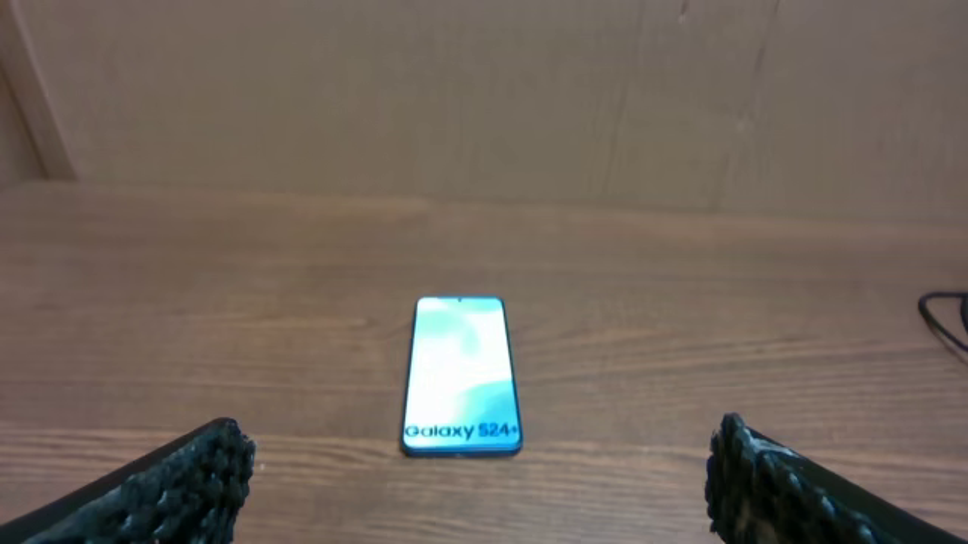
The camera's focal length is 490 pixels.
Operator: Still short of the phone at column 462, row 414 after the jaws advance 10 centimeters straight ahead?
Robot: Yes
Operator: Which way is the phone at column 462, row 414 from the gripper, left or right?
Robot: Left
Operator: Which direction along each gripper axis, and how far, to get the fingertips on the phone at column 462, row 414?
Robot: 1.4 centimeters left, 14.8 centimeters down and 17.1 centimeters forward
